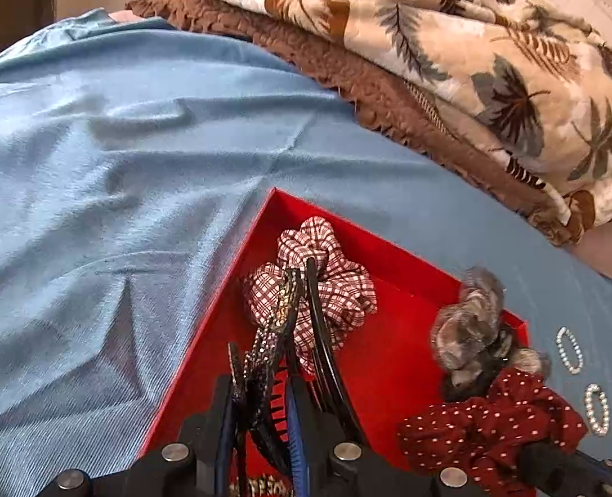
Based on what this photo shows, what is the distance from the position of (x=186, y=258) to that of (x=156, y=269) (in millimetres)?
21

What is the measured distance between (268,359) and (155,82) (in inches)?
14.30

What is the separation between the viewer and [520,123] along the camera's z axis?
1.246ft

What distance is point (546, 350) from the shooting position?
29.7 cm

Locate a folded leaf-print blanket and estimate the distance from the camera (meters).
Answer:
(434, 31), 0.373 meters

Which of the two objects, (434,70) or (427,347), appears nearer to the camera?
(427,347)

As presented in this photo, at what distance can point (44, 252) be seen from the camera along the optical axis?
16.7 cm

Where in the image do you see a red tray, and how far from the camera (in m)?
(400, 312), 0.240 m

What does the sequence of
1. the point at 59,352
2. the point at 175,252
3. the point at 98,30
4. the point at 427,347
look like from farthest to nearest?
the point at 98,30 > the point at 427,347 > the point at 175,252 > the point at 59,352

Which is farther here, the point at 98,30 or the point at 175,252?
the point at 98,30

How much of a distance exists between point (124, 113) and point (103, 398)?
26.0 cm

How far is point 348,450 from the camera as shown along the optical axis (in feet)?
0.241

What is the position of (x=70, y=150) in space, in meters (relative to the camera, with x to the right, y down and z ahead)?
(-0.176, -0.083, 0.215)

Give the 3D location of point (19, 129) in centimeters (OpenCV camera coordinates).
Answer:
(-23.0, -11.1, 20.3)

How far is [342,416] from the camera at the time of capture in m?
0.096

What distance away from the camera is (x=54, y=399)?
12.0 centimetres

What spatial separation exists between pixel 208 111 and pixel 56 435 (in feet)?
1.027

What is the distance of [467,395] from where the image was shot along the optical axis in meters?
0.180

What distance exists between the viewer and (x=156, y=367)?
15.6cm

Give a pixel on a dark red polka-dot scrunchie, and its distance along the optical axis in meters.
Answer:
[490, 436], 0.121 meters
